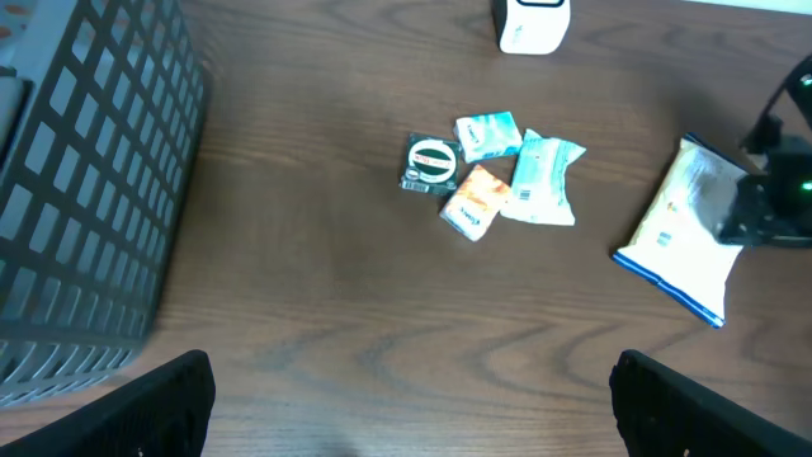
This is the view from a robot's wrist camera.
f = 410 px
* **hand lateral shift for the teal packet @ [429, 173]:** Right 0.9 inches
* **gripper approach offset of the teal packet @ [429, 173]:** 15.1 inches
